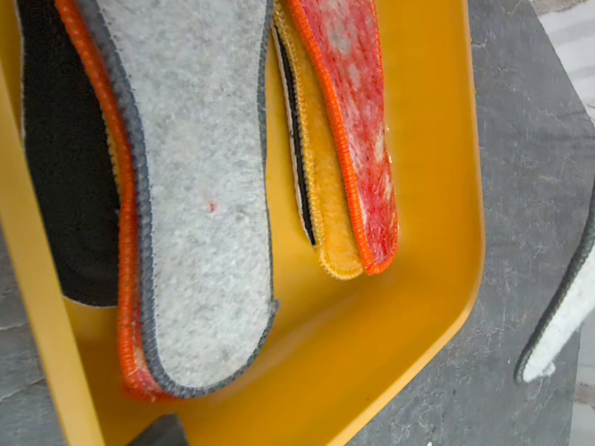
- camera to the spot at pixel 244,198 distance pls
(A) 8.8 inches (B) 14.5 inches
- A
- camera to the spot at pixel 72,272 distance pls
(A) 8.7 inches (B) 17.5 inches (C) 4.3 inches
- A
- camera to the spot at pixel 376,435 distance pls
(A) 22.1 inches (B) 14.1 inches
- B
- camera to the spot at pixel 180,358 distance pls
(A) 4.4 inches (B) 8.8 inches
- B
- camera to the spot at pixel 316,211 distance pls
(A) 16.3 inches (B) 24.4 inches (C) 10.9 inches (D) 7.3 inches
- C
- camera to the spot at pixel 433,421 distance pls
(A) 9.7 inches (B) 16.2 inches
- B
